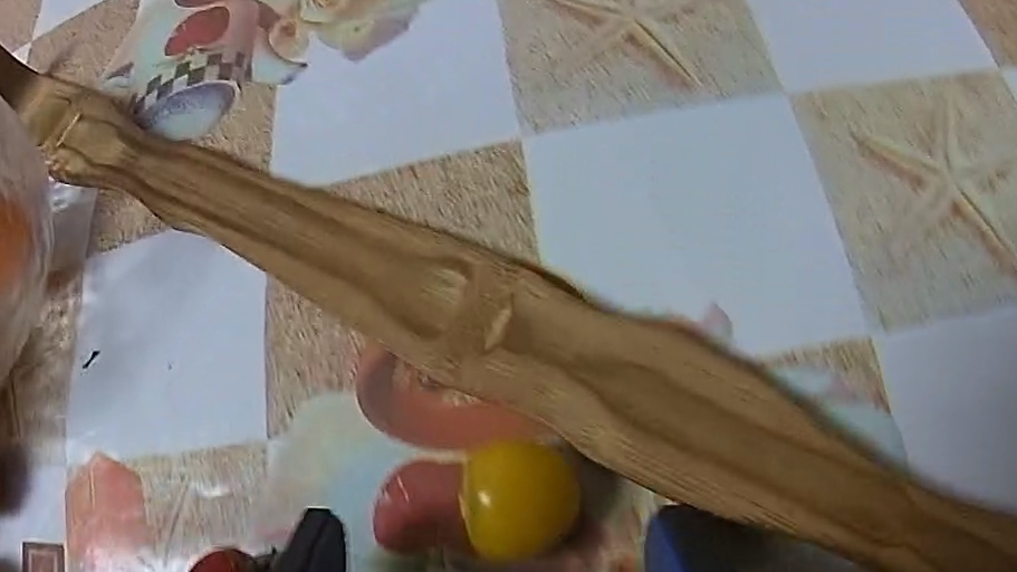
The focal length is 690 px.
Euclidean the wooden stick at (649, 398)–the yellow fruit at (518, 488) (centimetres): 3.0
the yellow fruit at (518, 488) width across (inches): 0.8
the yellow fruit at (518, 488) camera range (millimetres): 116
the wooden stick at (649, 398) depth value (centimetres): 12.3
